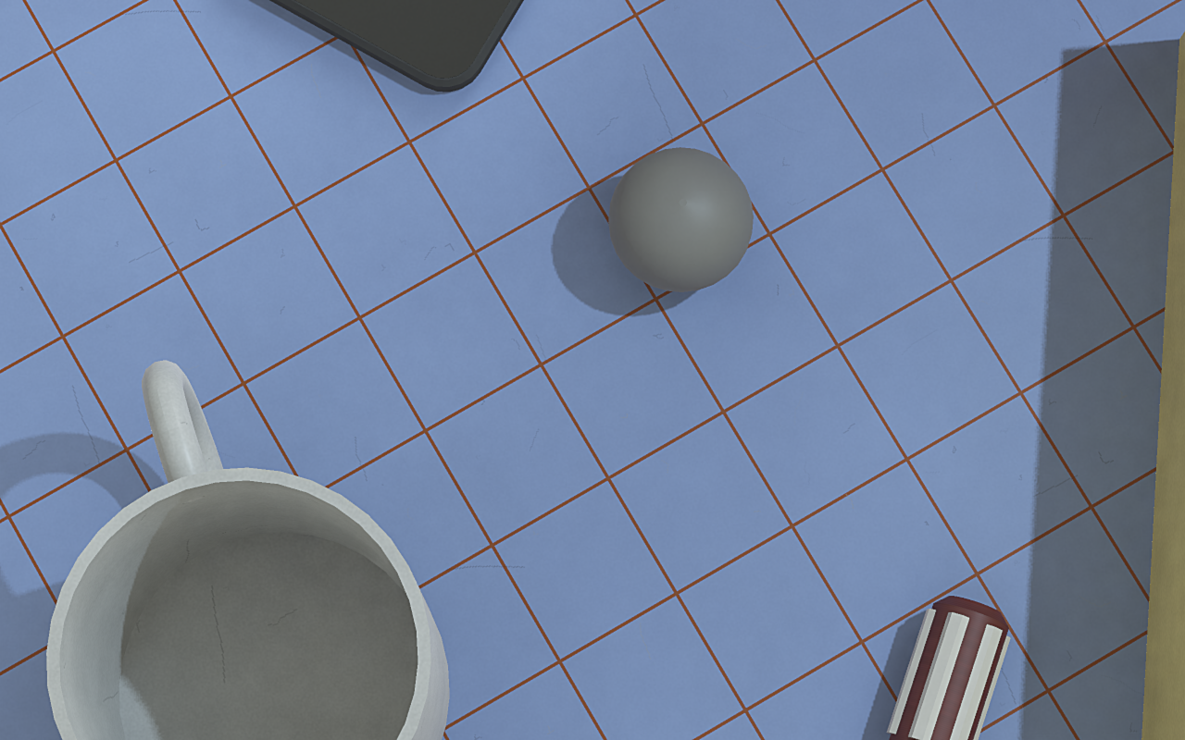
[request] What's the distance from my viewpoint to point x=205, y=632 (centimeters)?
[reply] 79.2 cm
[request] What's the distance from my viewpoint to the mug @ x=240, y=609 (centimeters)?
[reply] 79.3 cm
[request] What's the distance from my viewpoint to the ball @ x=680, y=219 (centimeters)?
[reply] 77.8 cm
[request] What's the distance from my viewpoint to point x=583, y=397 (centimeters)?
[reply] 80.8 cm
